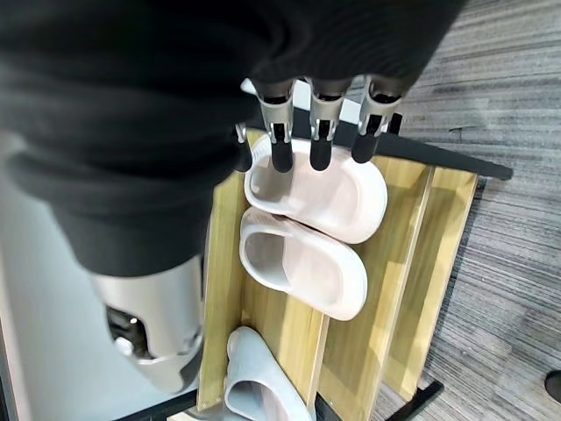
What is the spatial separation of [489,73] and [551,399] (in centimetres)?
58.5

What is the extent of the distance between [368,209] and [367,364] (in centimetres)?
36.6

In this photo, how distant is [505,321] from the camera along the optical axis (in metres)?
0.51

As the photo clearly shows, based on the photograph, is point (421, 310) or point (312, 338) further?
point (421, 310)

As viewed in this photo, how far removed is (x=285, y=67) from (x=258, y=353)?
1.457 ft

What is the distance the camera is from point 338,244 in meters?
0.29

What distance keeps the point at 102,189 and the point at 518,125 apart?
666 mm

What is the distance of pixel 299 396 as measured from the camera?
1.255 ft

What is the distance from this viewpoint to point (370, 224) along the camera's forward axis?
0.850 ft

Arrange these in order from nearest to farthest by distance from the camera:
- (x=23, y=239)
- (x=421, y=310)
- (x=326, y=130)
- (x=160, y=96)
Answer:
(x=160, y=96) → (x=326, y=130) → (x=23, y=239) → (x=421, y=310)

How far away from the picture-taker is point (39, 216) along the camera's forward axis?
33.0cm

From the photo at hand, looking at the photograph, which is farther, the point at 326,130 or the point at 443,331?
the point at 443,331

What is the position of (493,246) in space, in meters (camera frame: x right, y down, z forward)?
(0.426, 0.042, 0.521)

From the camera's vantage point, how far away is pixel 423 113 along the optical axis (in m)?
0.61

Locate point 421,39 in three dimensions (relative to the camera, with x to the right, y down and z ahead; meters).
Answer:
(0.035, -0.041, 0.062)

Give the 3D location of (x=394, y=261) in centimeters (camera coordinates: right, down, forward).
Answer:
(20.5, 6.1, 44.4)

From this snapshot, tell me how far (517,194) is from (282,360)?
1.642 ft

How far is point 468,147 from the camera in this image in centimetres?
54.7

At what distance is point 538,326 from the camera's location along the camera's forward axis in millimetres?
468

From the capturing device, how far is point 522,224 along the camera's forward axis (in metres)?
0.48

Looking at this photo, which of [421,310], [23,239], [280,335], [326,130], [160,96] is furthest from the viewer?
[421,310]

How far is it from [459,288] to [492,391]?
0.20m
